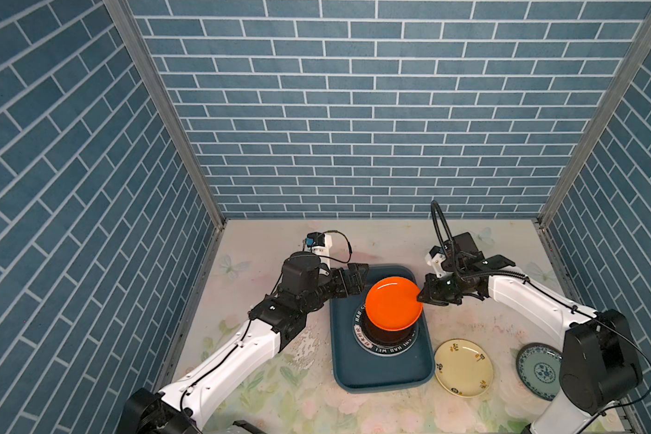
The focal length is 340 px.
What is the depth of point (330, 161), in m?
1.101
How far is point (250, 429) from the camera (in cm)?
66.5
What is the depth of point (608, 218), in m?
0.959
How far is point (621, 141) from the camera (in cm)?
91.5
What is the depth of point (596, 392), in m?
0.468
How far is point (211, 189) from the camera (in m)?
1.186
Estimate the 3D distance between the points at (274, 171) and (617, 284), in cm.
106.8
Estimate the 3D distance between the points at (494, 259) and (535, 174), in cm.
60.0
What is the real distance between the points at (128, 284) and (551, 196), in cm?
130.4
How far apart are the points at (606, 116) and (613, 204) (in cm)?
25.1
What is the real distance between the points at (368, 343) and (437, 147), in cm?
62.3
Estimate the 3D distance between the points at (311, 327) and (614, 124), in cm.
101.3
